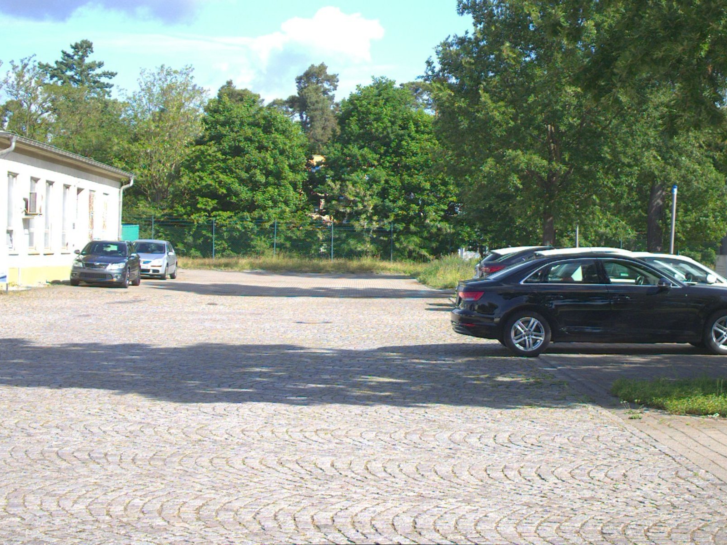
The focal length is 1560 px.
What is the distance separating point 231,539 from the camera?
7.95 meters

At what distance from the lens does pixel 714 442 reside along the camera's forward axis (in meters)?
12.3

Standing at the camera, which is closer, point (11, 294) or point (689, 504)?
point (689, 504)

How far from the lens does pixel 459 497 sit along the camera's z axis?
30.9ft

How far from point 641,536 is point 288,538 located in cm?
188

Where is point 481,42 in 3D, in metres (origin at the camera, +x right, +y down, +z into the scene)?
(3.34, -6.47, 44.09)

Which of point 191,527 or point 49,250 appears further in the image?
point 49,250

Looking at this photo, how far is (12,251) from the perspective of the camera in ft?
133

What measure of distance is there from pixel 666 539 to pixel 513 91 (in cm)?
3467

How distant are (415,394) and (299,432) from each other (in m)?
3.73

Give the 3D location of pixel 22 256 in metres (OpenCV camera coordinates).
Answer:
(-8.88, -0.42, 40.68)

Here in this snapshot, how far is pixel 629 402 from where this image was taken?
49.8 ft

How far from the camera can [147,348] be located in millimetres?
23778

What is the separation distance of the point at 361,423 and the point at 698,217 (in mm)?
48570

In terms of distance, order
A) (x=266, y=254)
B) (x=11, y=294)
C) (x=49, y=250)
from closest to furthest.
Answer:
(x=11, y=294), (x=49, y=250), (x=266, y=254)

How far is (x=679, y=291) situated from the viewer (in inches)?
854

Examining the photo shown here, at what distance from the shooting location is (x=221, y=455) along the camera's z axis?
1107 centimetres

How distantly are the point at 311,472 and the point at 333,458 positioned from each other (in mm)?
748

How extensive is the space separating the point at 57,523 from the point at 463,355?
1376cm

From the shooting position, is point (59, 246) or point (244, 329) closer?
point (244, 329)

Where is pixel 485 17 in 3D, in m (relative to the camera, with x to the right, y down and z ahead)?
(3.36, -7.00, 42.81)

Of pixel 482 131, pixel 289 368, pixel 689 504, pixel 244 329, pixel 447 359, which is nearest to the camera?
pixel 689 504

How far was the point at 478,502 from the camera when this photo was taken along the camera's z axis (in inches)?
363
